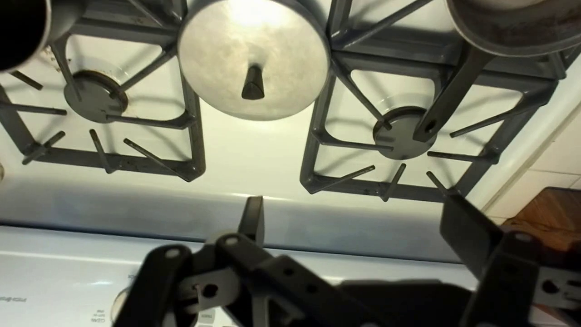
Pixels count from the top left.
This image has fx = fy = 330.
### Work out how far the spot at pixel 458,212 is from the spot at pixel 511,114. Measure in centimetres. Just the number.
33.3

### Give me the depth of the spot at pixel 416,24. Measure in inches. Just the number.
14.1

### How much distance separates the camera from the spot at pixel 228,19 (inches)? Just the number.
13.1

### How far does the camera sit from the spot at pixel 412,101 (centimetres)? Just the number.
42.3

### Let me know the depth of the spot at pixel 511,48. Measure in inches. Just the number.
11.5

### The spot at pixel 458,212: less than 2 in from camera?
No

